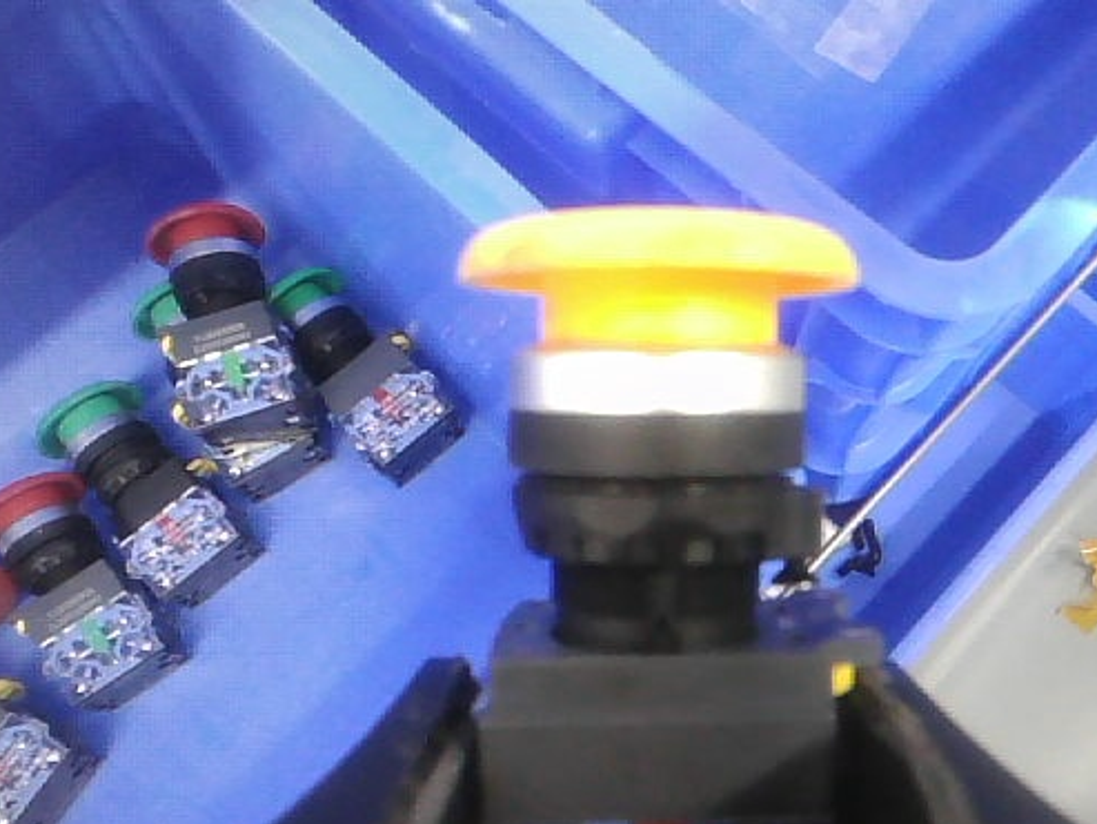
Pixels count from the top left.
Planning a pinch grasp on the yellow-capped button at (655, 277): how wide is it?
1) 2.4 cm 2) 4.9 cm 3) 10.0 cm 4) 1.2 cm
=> 4) 1.2 cm
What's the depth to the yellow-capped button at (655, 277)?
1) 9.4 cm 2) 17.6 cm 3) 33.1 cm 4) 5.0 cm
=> 1) 9.4 cm
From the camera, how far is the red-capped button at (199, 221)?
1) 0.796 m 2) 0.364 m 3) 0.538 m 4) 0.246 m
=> 2) 0.364 m
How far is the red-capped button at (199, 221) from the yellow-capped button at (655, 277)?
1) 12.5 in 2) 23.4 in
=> 1) 12.5 in
